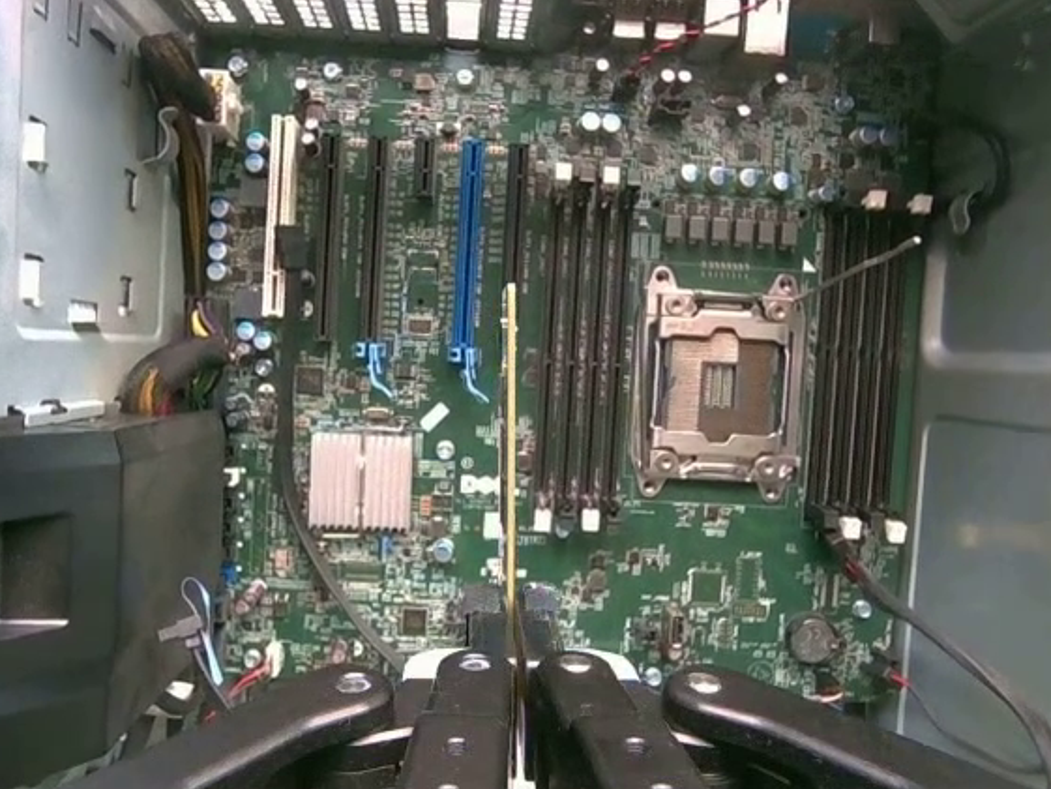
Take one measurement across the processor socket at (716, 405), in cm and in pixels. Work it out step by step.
Physical span ≈ 8.3 cm
Endpoints: (713, 478), (721, 292)
Span in the image = √((721 - 713)² + (478 - 292)²) = 186 px
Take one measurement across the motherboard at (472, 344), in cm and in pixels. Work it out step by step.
Physical span ≈ 26.0 cm
Endpoints: (236, 334), (820, 359)
Span in the image = √((820 - 236)² + (359 - 334)²) = 585 px
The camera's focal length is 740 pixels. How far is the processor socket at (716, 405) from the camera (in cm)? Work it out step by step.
Distance from the camera = focal length × physical span / span in the image = 740 × 8.3 / 186 = 33.0 cm
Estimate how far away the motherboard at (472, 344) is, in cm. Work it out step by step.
Distance from the camera = focal length × physical span / span in the image = 740 × 26.0 / 585 = 32.9 cm
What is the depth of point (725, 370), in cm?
33.0
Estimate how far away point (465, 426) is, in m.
0.33
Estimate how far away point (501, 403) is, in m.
0.33
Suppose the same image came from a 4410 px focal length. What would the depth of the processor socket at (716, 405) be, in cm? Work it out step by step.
Distance from the camera = focal length × physical span / span in the image = 4410 × 8.3 / 186 = 196.8 cm
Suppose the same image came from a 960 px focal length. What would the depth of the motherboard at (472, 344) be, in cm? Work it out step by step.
Distance from the camera = focal length × physical span / span in the image = 960 × 26.0 / 585 = 42.7 cm
